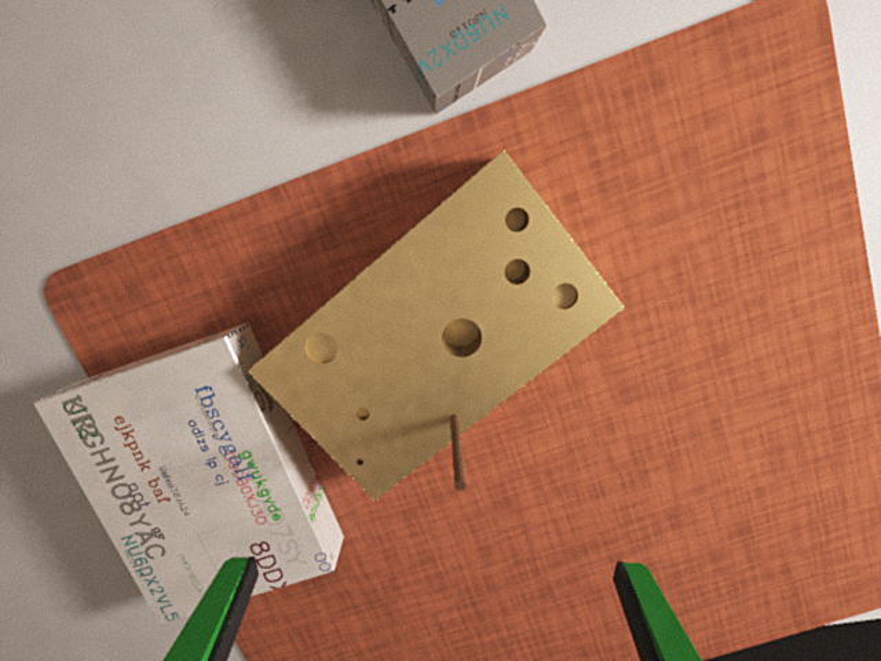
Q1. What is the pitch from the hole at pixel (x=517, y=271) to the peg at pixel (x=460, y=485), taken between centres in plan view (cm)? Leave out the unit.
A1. 9

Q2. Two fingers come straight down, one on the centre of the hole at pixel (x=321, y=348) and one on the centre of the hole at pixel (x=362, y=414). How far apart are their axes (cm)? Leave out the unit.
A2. 4

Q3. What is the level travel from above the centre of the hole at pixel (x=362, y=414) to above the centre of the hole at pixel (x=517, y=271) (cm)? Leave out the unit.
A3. 11

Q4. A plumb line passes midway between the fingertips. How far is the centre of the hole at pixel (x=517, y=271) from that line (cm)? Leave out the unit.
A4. 7

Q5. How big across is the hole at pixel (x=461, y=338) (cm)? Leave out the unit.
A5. 2

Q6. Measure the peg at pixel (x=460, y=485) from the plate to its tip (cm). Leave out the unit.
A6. 7

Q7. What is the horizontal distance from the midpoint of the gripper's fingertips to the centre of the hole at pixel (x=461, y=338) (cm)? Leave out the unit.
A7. 2

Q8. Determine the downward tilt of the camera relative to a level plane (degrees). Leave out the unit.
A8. 76

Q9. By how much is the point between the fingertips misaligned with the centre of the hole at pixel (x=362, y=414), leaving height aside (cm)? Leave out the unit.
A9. 5

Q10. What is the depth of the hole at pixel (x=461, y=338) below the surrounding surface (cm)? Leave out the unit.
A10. 2

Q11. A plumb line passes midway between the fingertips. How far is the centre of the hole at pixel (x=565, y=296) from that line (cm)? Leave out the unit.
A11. 8

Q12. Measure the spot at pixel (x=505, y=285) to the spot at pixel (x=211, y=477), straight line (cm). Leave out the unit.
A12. 20

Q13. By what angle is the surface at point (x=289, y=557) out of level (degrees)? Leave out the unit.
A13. 0

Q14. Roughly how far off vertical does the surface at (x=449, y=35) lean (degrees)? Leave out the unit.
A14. 90

